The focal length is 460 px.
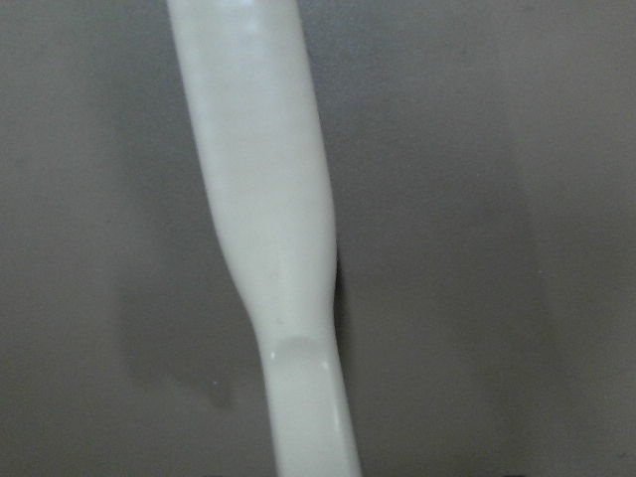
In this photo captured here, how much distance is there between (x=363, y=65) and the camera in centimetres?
19.9

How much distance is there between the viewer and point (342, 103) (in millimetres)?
199

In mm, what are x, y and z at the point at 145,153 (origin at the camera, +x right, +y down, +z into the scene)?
(-76, -36, 201)

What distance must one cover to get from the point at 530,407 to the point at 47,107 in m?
0.249

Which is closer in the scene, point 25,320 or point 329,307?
point 329,307

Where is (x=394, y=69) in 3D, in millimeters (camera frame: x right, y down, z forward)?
(32, -73, 198)

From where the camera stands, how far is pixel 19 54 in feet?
0.658

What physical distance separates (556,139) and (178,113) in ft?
0.539

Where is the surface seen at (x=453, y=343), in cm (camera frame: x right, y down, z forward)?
(5.9, 4.6, 20.1)

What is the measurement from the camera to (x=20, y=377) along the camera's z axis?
8.02 inches

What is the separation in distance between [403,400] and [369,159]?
0.107m

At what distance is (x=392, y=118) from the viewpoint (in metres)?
0.199

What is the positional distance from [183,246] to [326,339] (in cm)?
7.5

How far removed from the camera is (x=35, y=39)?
0.200 metres

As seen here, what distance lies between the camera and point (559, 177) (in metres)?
0.198

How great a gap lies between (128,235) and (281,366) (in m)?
0.089

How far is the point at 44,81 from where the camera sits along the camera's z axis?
201mm

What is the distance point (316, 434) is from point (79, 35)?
0.195 metres

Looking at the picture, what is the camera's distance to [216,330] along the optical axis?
202 mm
